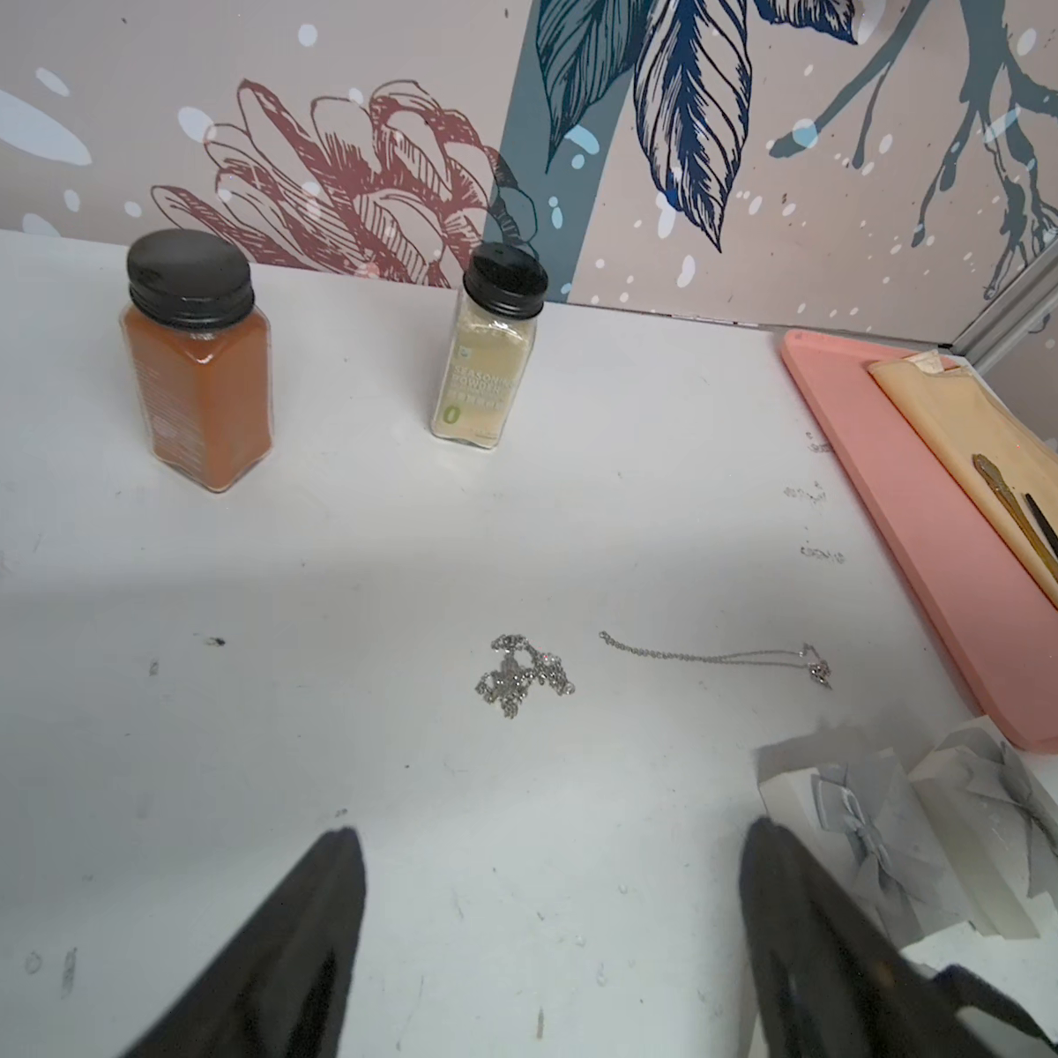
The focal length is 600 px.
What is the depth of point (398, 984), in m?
0.214
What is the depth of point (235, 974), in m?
0.066
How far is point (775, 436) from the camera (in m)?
0.490
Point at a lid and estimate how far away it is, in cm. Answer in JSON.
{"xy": [187, 270], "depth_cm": 22.8}
